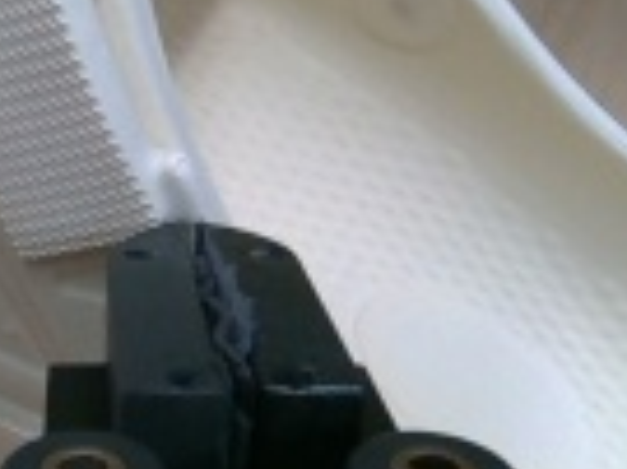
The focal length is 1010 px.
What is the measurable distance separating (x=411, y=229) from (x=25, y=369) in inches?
3.22

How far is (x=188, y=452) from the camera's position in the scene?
81 mm

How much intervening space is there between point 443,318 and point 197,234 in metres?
0.084

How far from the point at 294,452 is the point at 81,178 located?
0.141ft

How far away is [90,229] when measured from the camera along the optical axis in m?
0.115

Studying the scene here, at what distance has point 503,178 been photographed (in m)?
0.192

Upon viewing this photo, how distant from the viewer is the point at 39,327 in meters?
0.130

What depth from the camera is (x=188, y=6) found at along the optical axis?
188mm

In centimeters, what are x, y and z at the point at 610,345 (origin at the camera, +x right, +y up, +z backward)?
(5.0, -2.0, -19.0)

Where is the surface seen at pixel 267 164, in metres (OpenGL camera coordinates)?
(-0.009, 0.013, -0.190)

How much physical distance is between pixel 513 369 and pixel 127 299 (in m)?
0.109

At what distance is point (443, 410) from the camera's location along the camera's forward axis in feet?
0.606

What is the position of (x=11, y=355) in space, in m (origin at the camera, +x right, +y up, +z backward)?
(-0.042, -0.017, -0.134)

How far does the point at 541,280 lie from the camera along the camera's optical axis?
19.1 cm

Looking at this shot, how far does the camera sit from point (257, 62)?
0.626 ft

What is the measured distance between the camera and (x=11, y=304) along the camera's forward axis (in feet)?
0.415
